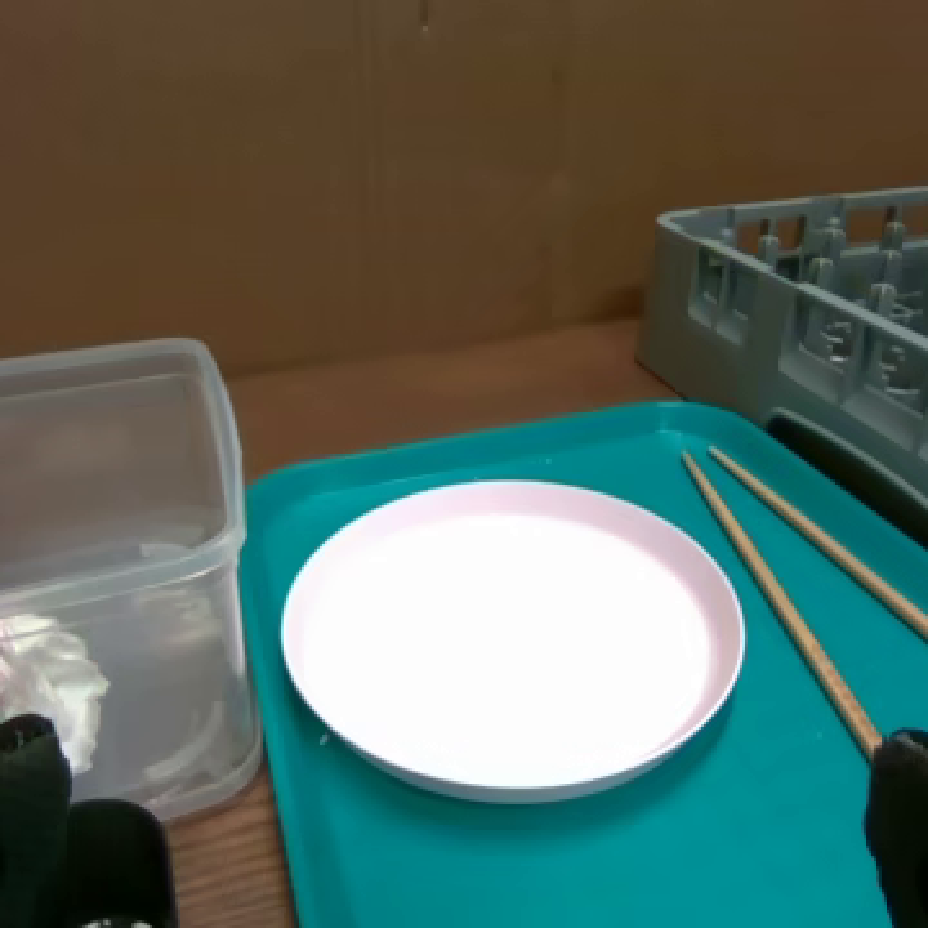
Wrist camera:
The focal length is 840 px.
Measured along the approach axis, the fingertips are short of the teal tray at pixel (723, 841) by 122 millimetres.
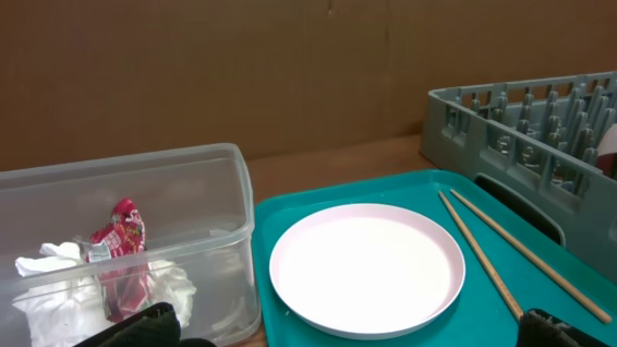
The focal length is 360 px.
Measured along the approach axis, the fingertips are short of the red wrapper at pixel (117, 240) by 208 millimetres.
